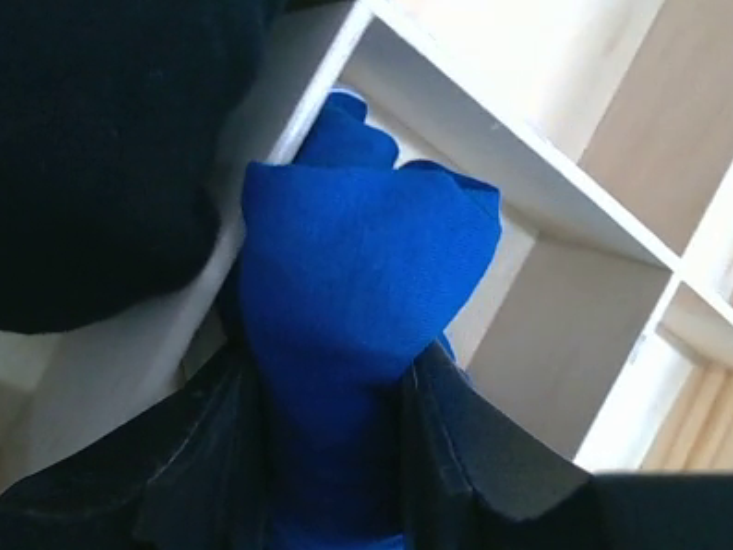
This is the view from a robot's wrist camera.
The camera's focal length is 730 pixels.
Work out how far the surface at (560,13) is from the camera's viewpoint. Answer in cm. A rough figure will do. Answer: 19 cm
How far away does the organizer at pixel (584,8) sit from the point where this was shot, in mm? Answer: 196 mm
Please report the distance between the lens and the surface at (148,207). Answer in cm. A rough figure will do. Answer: 10 cm
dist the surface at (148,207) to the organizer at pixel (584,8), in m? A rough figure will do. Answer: 0.15 m
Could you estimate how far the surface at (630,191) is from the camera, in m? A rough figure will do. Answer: 0.20 m
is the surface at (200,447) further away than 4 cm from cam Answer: Yes
